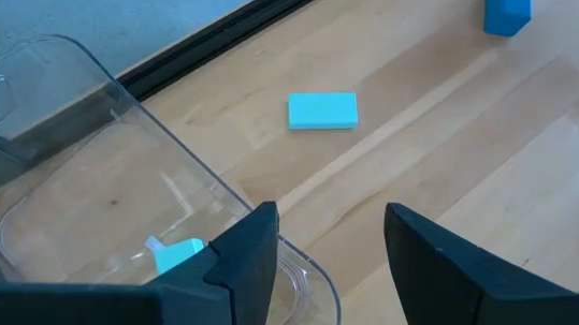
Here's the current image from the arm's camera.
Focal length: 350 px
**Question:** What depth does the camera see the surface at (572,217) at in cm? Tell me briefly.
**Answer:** Close to 30.0 centimeters.

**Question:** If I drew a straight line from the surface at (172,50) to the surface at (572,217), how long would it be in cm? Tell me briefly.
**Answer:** They're about 39.7 centimeters apart.

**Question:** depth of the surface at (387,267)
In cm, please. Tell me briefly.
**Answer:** About 28.5 centimeters from the camera.

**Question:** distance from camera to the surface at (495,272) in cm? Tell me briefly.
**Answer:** About 6.3 centimeters.

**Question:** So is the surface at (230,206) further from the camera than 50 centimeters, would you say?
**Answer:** No.

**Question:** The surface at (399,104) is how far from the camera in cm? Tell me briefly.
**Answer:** That's 33.0 centimeters.

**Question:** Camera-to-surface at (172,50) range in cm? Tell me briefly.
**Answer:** The surface at (172,50) sits about 33.3 centimeters away.

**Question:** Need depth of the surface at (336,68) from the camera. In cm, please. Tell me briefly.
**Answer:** It's roughly 34.1 centimeters from the lens.

